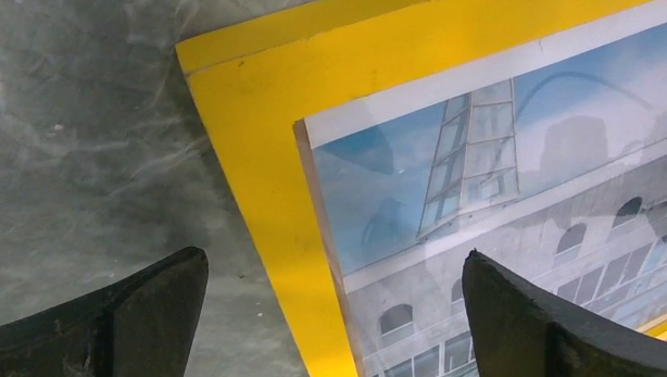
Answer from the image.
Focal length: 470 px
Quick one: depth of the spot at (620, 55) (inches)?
6.4
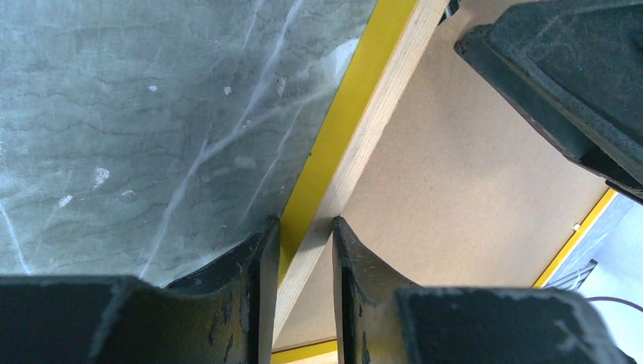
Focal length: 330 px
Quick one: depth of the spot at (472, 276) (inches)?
11.8
